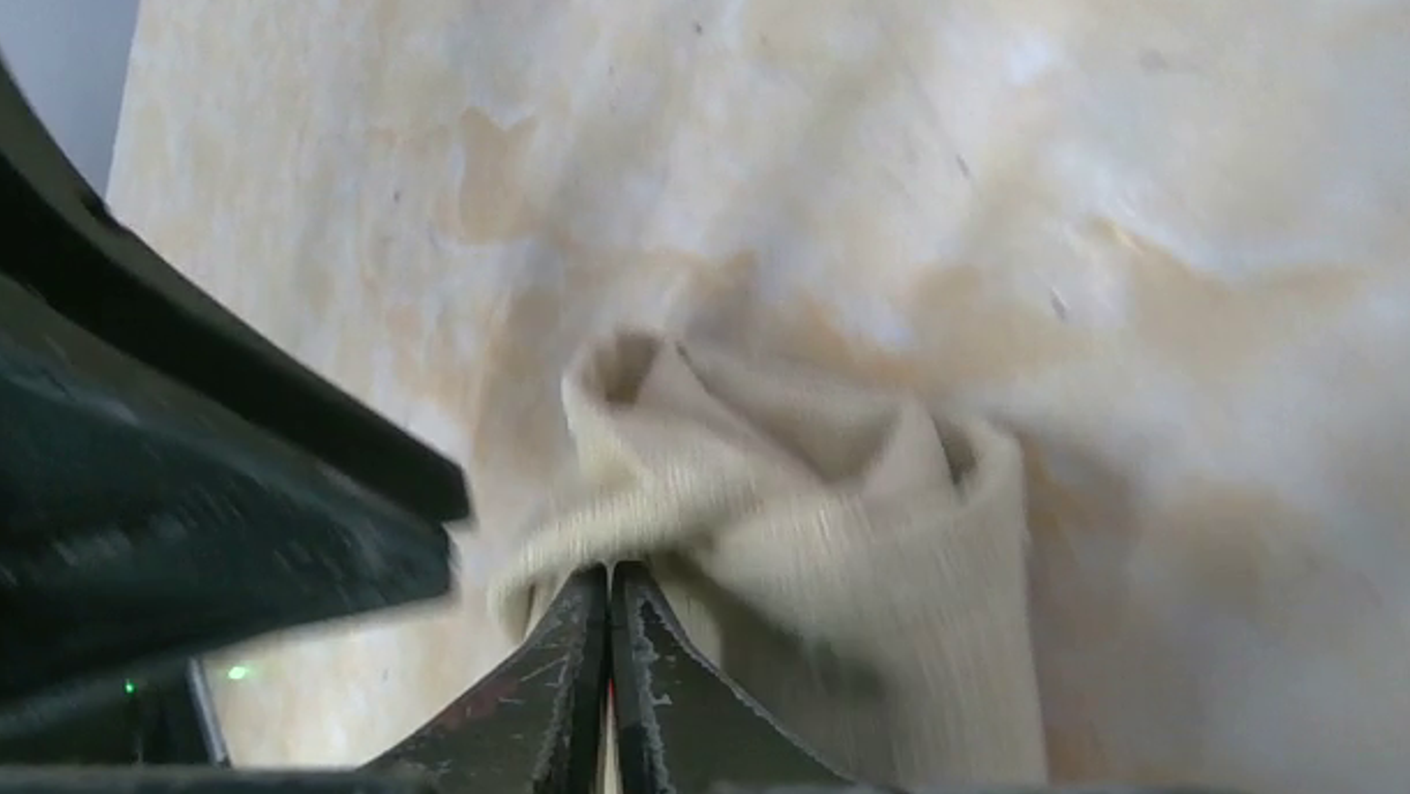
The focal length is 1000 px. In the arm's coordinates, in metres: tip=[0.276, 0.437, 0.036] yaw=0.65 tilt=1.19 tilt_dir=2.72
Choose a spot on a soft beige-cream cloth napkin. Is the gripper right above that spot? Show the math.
Soft beige-cream cloth napkin: at (818, 506)
Spot straight below the gripper: (714, 578)
Gap right in the image ≈ 0.038 m
Gap up in the image ≈ 0.010 m
Image right, in the arm's axes = (cos(yaw), sin(yaw)) = (cos(0.65), sin(0.65)) = (0.796, 0.605)
Image up, in the arm's axes = (-sin(yaw), cos(yaw)) = (-0.605, 0.796)
Move = gap right · image right + gap up · image up = 0.038 · (0.796, 0.605) + 0.010 · (-0.605, 0.796) = (0.024, 0.031) m
Target = tip + move = (0.276, 0.437) + (0.024, 0.031) = (0.300, 0.468) m
Distance to move = √(0.024² + 0.031²) = 0.039 m
Lined up (within 0.02 m)? 0.039 ≥ 0.02, so no
